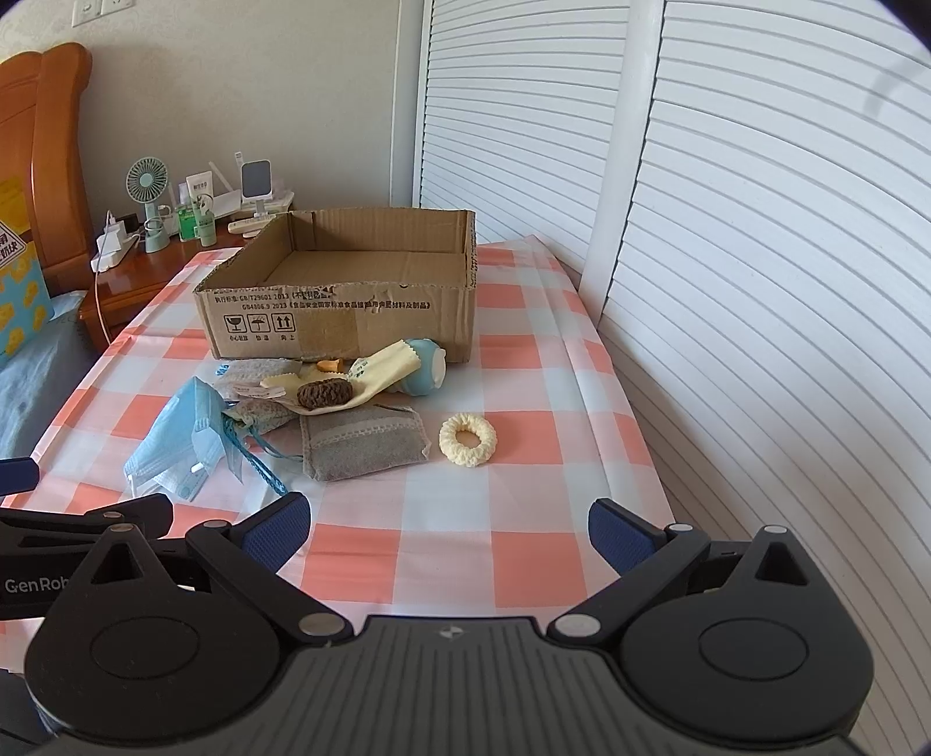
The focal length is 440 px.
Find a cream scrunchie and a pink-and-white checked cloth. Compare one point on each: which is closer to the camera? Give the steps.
Cream scrunchie: at (464, 421), depth ≈ 32.4 cm
Pink-and-white checked cloth: at (434, 537), depth ≈ 25.9 cm
Comparison: 25.9 < 32.4
Closer to the camera: pink-and-white checked cloth
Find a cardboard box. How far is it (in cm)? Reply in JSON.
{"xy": [315, 292], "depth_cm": 33.6}
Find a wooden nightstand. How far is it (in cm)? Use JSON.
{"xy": [127, 287], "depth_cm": 62.5}
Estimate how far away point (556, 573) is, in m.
0.239
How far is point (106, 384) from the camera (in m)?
0.345
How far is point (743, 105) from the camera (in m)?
0.243
